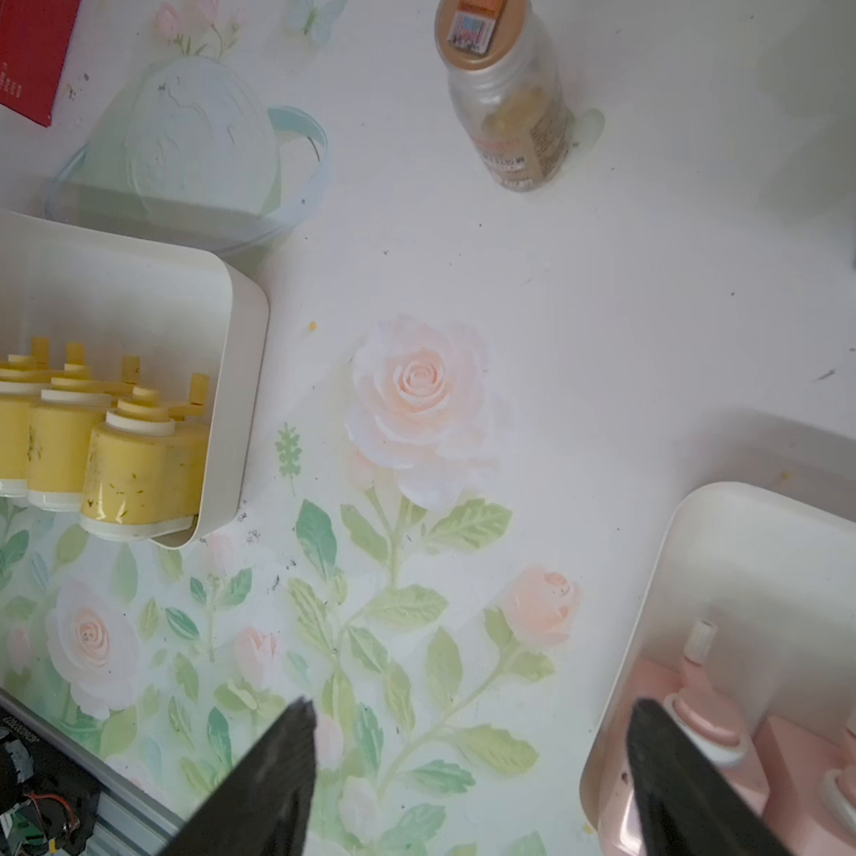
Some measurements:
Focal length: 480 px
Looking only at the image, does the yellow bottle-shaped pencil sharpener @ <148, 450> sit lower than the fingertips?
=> No.
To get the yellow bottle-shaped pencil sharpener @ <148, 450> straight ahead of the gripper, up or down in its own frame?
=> Down.
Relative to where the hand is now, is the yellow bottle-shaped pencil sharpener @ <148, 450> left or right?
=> Left.
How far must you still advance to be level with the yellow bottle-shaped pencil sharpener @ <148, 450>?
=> Roughly 189 millimetres.
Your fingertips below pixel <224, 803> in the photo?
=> No.
